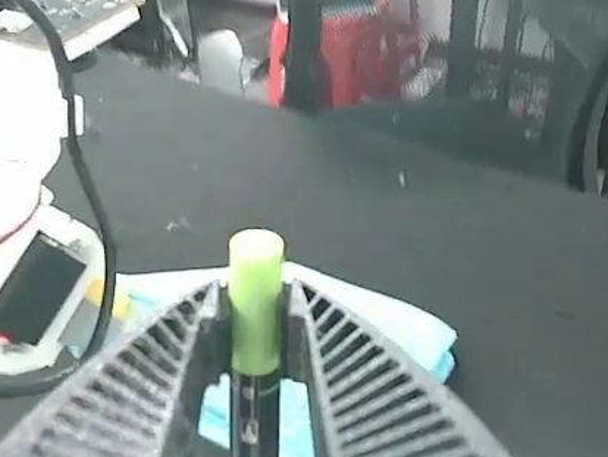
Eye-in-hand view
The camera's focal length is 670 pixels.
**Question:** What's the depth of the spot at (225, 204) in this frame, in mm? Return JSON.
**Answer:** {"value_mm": 509}

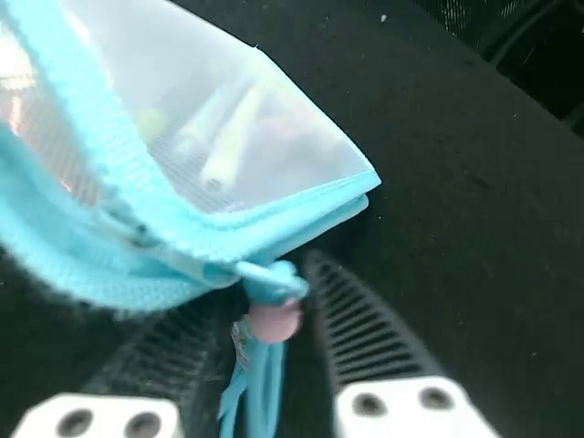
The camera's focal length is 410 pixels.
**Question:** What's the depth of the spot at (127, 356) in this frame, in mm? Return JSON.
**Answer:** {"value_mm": 88}

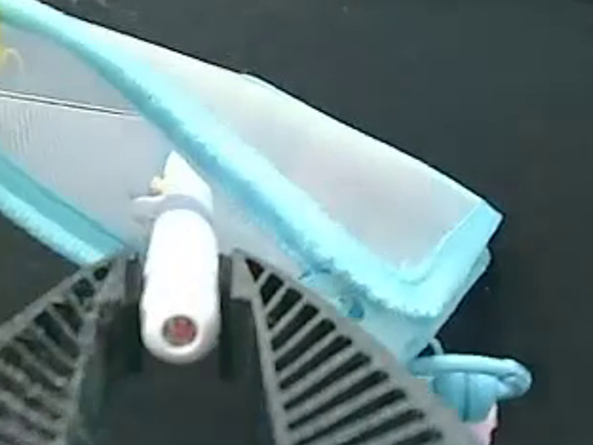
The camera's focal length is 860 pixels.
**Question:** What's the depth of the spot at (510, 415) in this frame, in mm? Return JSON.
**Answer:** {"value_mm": 281}

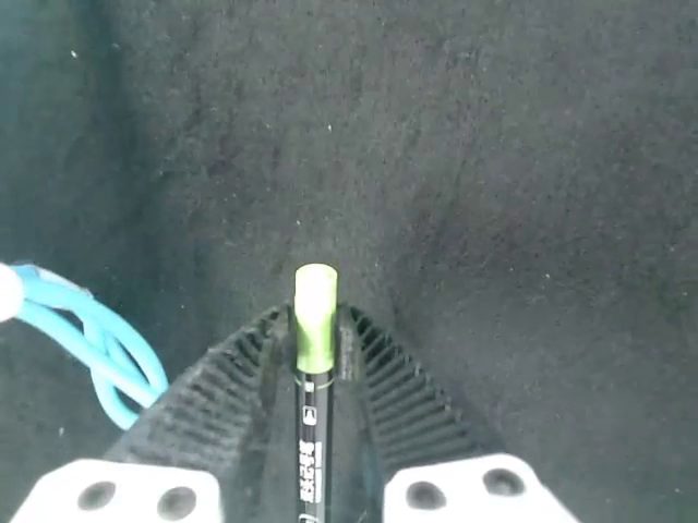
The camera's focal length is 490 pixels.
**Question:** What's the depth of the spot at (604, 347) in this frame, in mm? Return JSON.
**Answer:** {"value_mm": 174}

